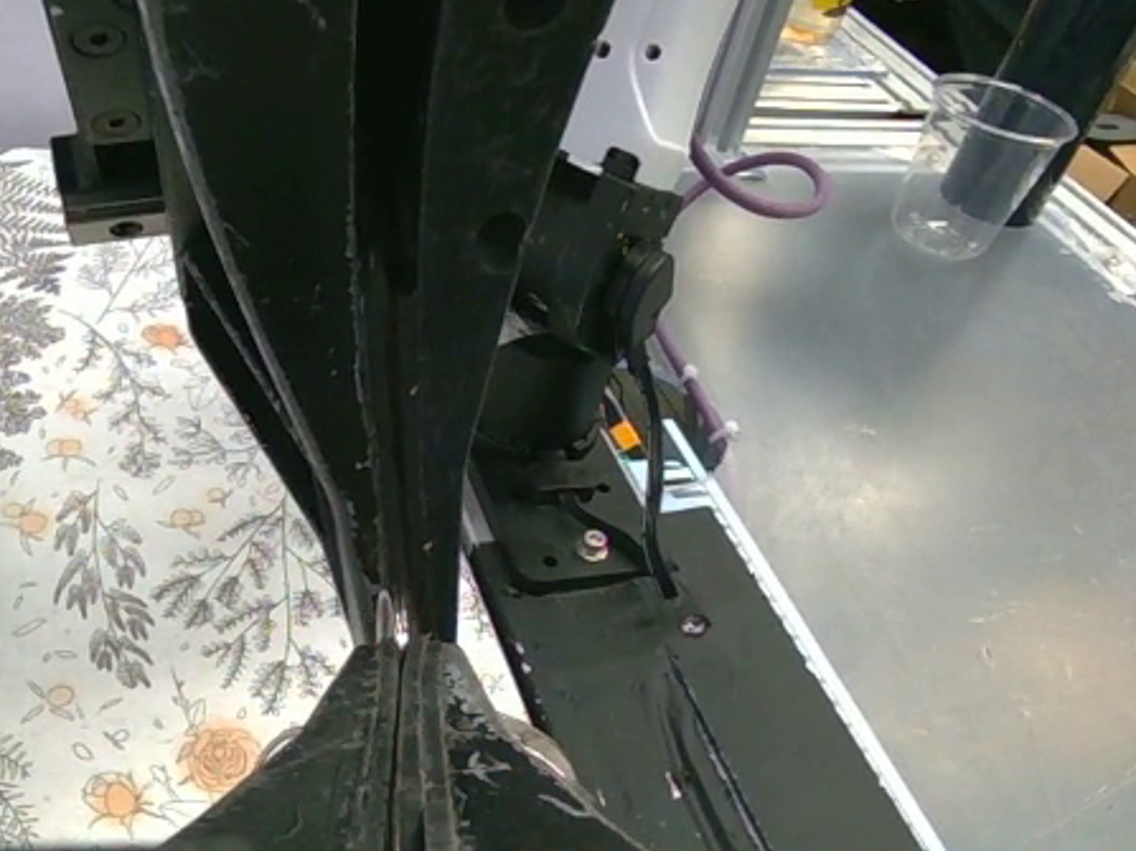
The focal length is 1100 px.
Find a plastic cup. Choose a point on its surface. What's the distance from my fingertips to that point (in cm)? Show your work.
Where the fingertips would meet: at (413, 668), depth ≈ 14.9 cm
Plastic cup: at (997, 135), depth ≈ 66.4 cm
Forward = object depth − fingertip depth = 66.4 − 14.9 = 51.5 cm
Right of the fingertips ≈ 35.0 cm
Down from the fingertips ≈ -26.0 cm
Straight-line distance = √(forward² + right² + down²) = √(51.5² + 35.0² + (-26.0)²) = 67.5 cm
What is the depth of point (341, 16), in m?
0.111
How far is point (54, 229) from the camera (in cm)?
59.9
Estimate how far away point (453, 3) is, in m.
0.113
